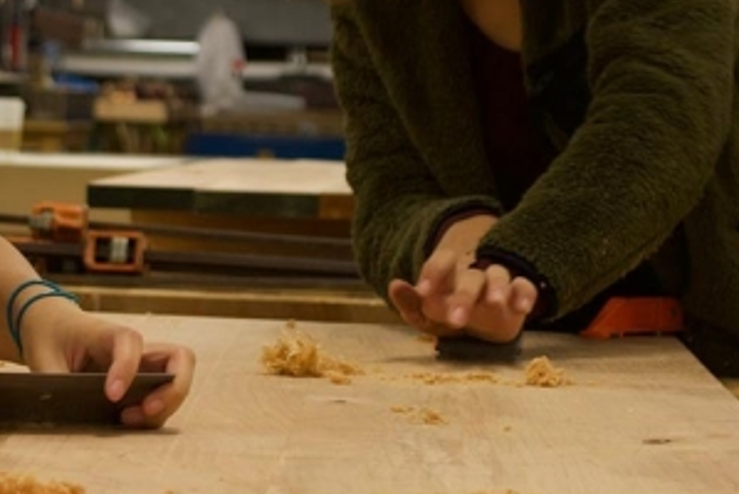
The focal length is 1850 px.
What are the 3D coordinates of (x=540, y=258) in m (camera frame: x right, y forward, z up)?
(0.17, 1.93, -0.01)

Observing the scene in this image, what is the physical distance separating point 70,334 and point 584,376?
0.54 meters

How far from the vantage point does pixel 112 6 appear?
14.9 metres

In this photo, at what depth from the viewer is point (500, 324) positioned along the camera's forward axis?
1.90 metres

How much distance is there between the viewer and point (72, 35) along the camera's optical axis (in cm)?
1342

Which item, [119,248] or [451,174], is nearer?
[451,174]

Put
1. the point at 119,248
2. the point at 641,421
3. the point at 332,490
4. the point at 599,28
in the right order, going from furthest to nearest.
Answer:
the point at 119,248 → the point at 599,28 → the point at 641,421 → the point at 332,490

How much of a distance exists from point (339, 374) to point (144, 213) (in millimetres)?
2336

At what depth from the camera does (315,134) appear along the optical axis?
9734 millimetres

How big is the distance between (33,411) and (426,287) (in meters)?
0.59

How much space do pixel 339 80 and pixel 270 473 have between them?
110 cm

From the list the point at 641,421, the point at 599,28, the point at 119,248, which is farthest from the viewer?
the point at 119,248

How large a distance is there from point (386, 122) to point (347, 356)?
1.47 feet

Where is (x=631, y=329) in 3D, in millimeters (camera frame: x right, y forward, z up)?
(304, 2205, -96)

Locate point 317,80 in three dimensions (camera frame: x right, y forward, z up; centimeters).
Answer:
(-33, 1183, 107)

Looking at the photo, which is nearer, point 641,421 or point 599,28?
point 641,421

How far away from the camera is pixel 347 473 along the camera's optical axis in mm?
1282

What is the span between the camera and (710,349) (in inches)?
87.1

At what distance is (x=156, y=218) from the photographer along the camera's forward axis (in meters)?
4.10

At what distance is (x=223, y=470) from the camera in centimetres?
127

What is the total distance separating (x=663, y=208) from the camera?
1992mm

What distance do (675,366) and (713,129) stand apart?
27 cm

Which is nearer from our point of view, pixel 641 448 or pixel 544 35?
pixel 641 448
